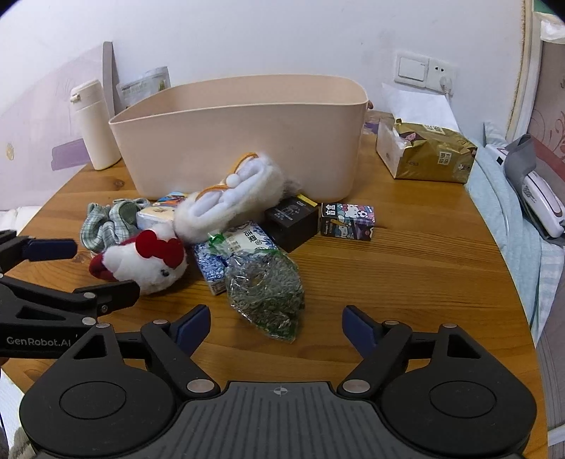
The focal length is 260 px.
What is the true length of the small printed box at x=342, y=220, not its size in pixels? 51 millimeters
Determine the physical width of the small printed box at x=342, y=220. 33 millimeters
how far away is the black box at x=291, y=222 from the small printed box at x=342, y=220 50 millimeters
